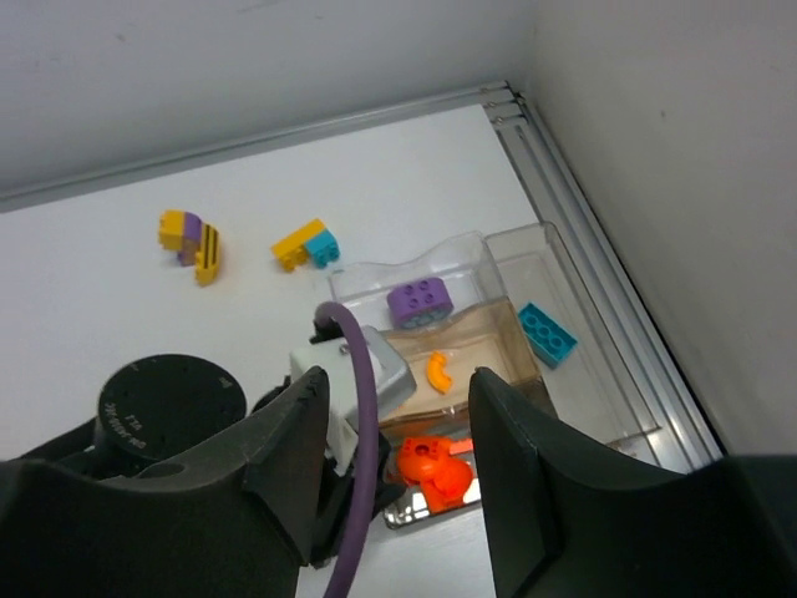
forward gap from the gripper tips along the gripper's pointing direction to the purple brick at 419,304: 238 mm
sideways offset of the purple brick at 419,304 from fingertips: Right 18 mm
